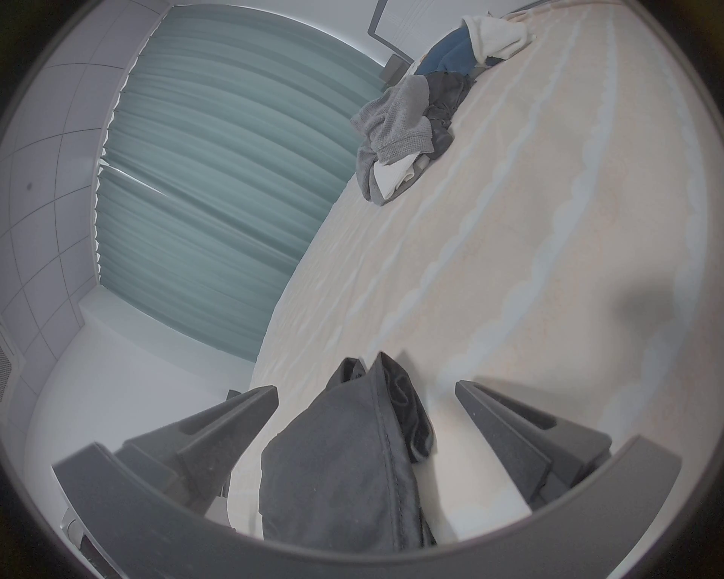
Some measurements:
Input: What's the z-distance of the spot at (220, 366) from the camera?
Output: ~1995 mm.
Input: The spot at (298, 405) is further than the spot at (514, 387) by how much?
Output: ~204 mm.
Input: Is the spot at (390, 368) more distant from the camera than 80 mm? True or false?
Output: True.
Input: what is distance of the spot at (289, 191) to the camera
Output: ~1358 mm.
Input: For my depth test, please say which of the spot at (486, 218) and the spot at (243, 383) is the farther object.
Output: The spot at (243, 383).
